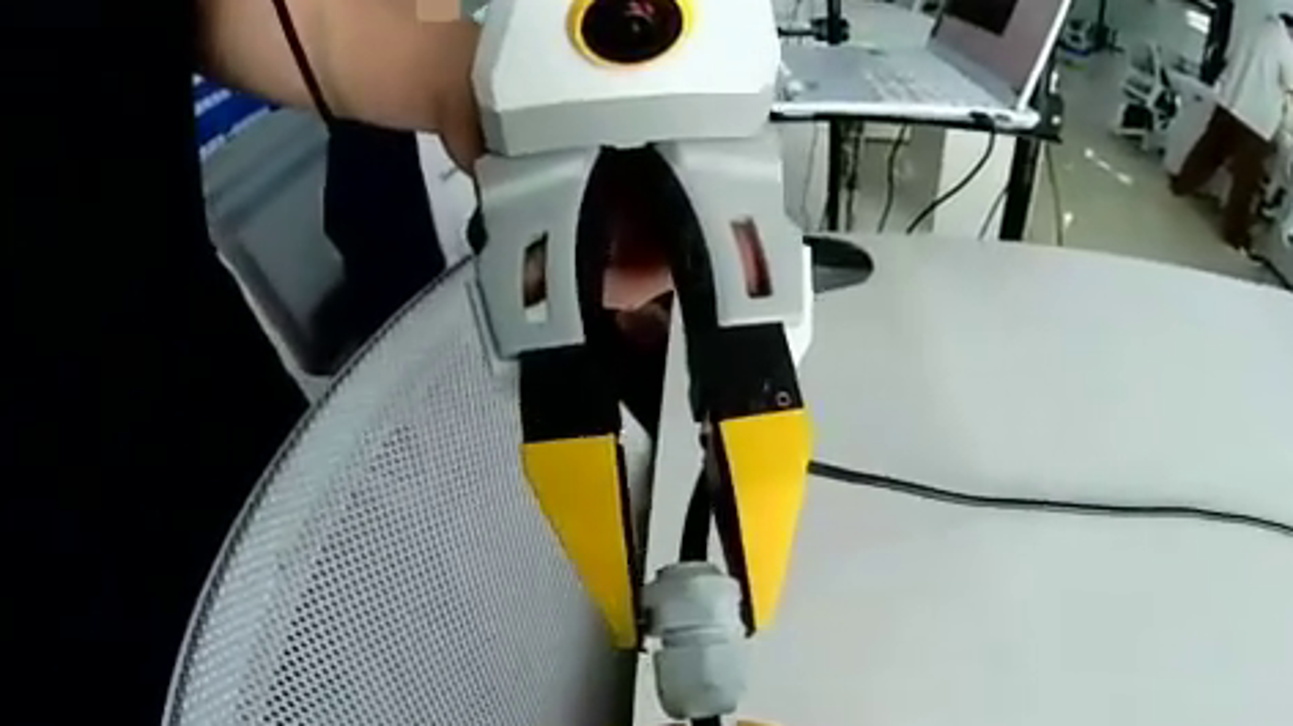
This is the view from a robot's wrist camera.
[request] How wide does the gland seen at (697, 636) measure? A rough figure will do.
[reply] 2cm
